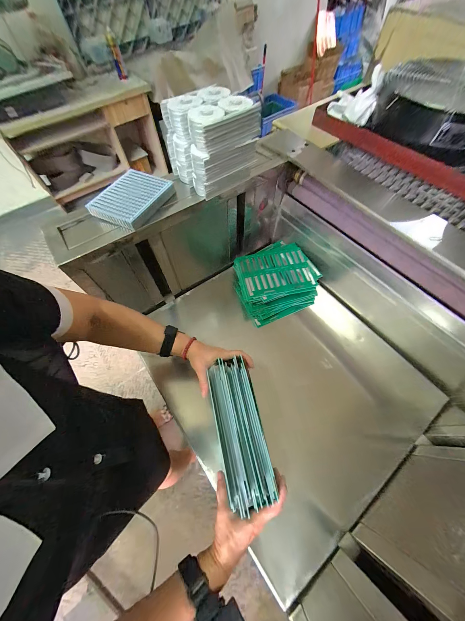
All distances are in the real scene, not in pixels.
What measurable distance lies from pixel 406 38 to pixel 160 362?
134.4cm

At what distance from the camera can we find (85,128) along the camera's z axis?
5.803 ft

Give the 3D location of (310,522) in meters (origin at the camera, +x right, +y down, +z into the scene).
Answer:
(0.193, 0.522, 0.536)

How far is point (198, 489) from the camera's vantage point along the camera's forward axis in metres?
1.006

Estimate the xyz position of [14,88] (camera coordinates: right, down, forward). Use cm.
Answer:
(-134.8, -137.3, 134.2)

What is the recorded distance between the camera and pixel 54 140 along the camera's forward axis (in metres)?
1.630

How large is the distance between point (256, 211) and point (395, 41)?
702mm

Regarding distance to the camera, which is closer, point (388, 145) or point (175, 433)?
point (388, 145)

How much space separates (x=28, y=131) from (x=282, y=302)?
2.028 m

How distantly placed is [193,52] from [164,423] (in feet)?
8.054

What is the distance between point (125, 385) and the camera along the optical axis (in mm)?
1251

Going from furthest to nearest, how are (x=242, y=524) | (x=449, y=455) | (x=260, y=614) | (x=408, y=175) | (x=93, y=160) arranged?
(x=93, y=160) → (x=260, y=614) → (x=408, y=175) → (x=449, y=455) → (x=242, y=524)

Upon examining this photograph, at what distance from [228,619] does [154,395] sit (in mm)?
1033

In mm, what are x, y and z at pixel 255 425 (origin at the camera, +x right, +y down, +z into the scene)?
(42, 210, 395)

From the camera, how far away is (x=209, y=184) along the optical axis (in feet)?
1.511

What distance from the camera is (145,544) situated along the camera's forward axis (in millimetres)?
906

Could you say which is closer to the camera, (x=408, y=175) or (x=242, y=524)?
(x=242, y=524)

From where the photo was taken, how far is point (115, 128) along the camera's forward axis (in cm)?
177.2

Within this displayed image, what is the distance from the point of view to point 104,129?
1816 millimetres

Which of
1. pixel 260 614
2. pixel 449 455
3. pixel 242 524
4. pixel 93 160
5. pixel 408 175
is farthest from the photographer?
pixel 93 160

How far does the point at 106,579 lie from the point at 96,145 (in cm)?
280.3

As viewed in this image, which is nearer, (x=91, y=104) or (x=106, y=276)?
(x=106, y=276)

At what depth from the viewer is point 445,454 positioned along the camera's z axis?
432mm
